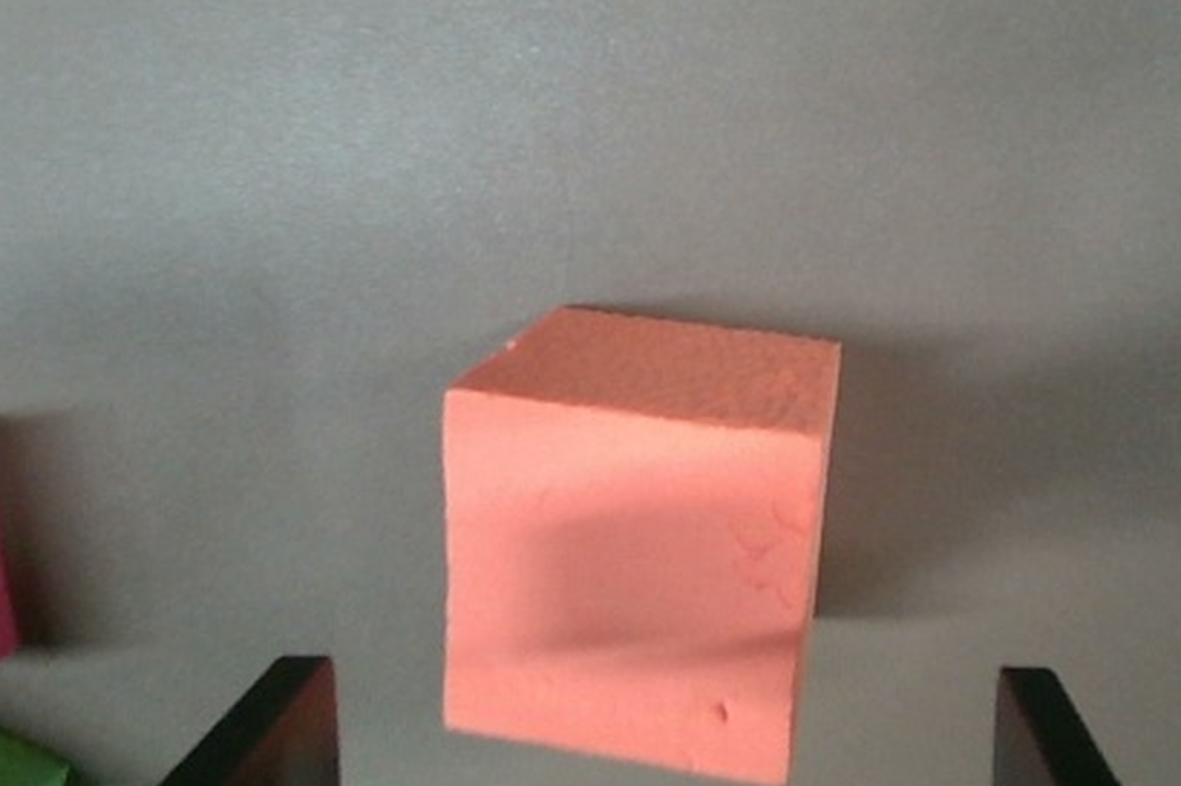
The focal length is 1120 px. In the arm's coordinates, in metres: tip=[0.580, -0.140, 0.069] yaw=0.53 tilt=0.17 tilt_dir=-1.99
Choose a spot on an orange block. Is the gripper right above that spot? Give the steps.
Orange block: pixel (638, 539)
Where the gripper would land: (687, 667)
Gap right in the image ≈ -0.007 m
Gap up in the image ≈ 0.023 m
Image right, in the arm's axes = (cos(yaw), sin(yaw)) = (cos(0.53), sin(0.53)) = (0.863, 0.506)
Image up, in the arm's axes = (-sin(yaw), cos(yaw)) = (-0.506, 0.863)
Move = gap right × image right + gap up × image up = -0.007 × (0.863, 0.506) + 0.023 × (-0.506, 0.863) = (-0.018, 0.016) m
Target = tip + move = (0.580, -0.140) + (-0.018, 0.016) = (0.562, -0.124) m
Distance to move = √((-0.018)² + 0.016²) = 0.024 m
Lined up (within 0.02 m)? 0.024 ≥ 0.02, so no
